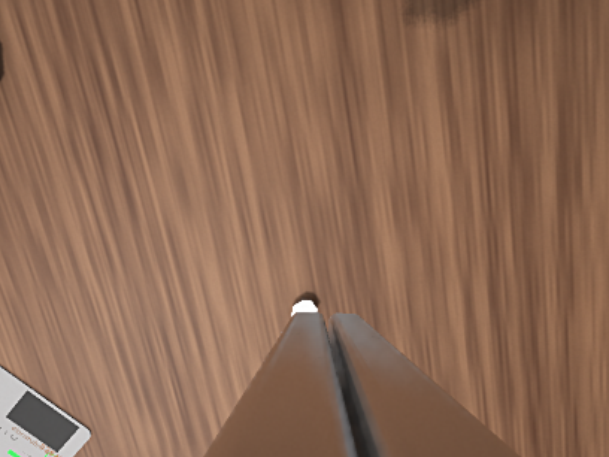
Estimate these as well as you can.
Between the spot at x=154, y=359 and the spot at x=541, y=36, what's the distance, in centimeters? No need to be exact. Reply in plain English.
~17 cm
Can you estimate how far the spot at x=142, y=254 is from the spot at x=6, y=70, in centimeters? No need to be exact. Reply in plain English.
It comes to 7 cm.
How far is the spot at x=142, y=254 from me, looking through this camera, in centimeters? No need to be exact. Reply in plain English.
Roughly 20 cm from the viewpoint.
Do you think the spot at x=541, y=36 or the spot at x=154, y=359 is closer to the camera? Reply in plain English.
It looks like the spot at x=541, y=36 is nearer.
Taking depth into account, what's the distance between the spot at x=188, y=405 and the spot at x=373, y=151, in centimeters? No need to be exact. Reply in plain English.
~12 cm
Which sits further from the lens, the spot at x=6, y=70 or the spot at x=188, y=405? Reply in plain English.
The spot at x=188, y=405, I'd say.
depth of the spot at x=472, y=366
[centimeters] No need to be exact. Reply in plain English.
It's roughly 21 cm from the lens.
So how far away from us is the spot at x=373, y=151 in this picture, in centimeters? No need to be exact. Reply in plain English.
Around 19 cm.
